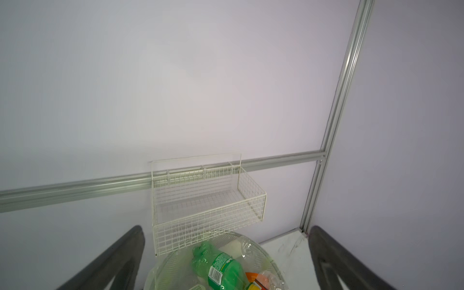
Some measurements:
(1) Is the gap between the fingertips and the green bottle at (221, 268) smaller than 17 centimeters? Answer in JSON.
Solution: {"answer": false}
